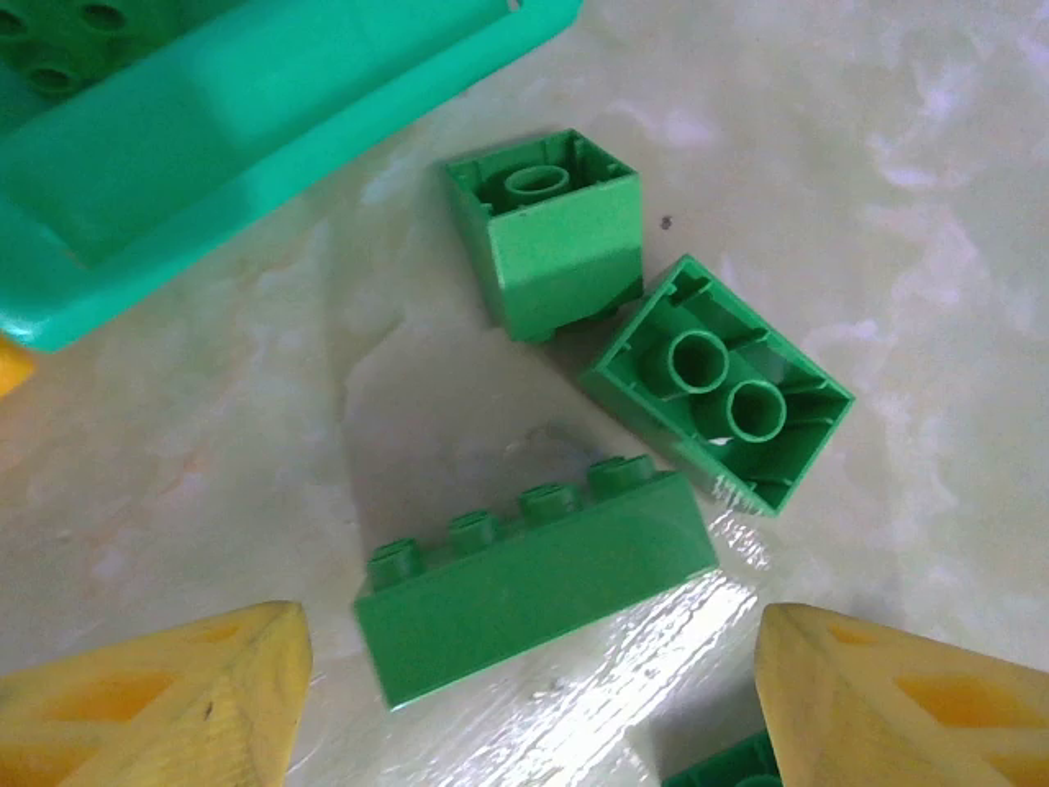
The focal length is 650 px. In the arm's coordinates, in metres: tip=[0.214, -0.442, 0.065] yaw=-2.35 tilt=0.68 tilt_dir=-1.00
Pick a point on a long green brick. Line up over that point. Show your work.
Long green brick: at (533, 581)
Going straight down, the gripper lands at: (513, 577)
Offset right in the image ≈ 0.004 m
Offset up in the image ≈ -0.001 m
Image right, in the arm's axes = (cos(yaw), sin(yaw)) = (cos(-2.35), sin(-2.35)) = (-0.703, -0.711)
Image up, in the arm's axes = (-sin(yaw), cos(yaw)) = (0.711, -0.703)
Move = offset right · image right + offset up · image up = 0.004 · (-0.703, -0.711) + (-0.001) · (0.711, -0.703) = (-0.004, -0.002) m
Target = tip + move = (0.214, -0.442) + (-0.004, -0.002) = (0.210, -0.444) m
Length of the move = √((-0.004)² + (-0.002)²) = 0.004 m
Lined up already (within 0.02 m)? 0.004 < 0.02, so yes
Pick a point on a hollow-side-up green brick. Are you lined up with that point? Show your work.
Hollow-side-up green brick: at (722, 386)
Going straight down, the gripper lands at: (513, 577)
Offset right in the image ≈ 0.046 m
Offset up in the image ≈ 0.037 m
Image right, in the arm's axes = (cos(yaw), sin(yaw)) = (cos(-2.35), sin(-2.35)) = (-0.703, -0.711)
Image up, in the arm's axes = (-sin(yaw), cos(yaw)) = (0.711, -0.703)
Move = offset right · image right + offset up · image up = 0.046 · (-0.703, -0.711) + 0.037 · (0.711, -0.703) = (-0.006, -0.059) m
Target = tip + move = (0.214, -0.442) + (-0.006, -0.059) = (0.208, -0.501) m
Length of the move = √((-0.006)² + (-0.059)²) = 0.059 m
Lined up (within 0.02 m)? 0.059 ≥ 0.02, so no
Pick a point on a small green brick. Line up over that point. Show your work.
Small green brick: at (549, 230)
Going straight down, the gripper lands at: (513, 577)
Offset right in the image ≈ 0.006 m
Offset up in the image ≈ 0.064 m
Image right, in the arm's axes = (cos(yaw), sin(yaw)) = (cos(-2.35), sin(-2.35)) = (-0.703, -0.711)
Image up, in the arm's axes = (-sin(yaw), cos(yaw)) = (0.711, -0.703)
Move = offset right · image right + offset up · image up = 0.006 · (-0.703, -0.711) + 0.064 · (0.711, -0.703) = (0.041, -0.049) m
Target = tip + move = (0.214, -0.442) + (0.041, -0.049) = (0.255, -0.491) m
Length of the move = √(0.041² + (-0.049)²) = 0.064 m
Lined up already (within 0.02 m)? 0.064 ≥ 0.02, so no
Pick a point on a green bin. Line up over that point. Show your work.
Green bin: at (213, 131)
Going straight down, the gripper lands at: (513, 577)
Offset right in the image ≈ -0.053 m
Offset up in the image ≈ 0.072 m
Image right, in the arm's axes = (cos(yaw), sin(yaw)) = (cos(-2.35), sin(-2.35)) = (-0.703, -0.711)
Image up, in the arm's axes = (-sin(yaw), cos(yaw)) = (0.711, -0.703)
Move = offset right · image right + offset up · image up = -0.053 · (-0.703, -0.711) + 0.072 · (0.711, -0.703) = (0.088, -0.013) m
Target = tip + move = (0.214, -0.442) + (0.088, -0.013) = (0.302, -0.455) m
Length of the move = √(0.088² + (-0.013)²) = 0.089 m
Lined up already (within 0.02 m)? 0.089 ≥ 0.02, so no
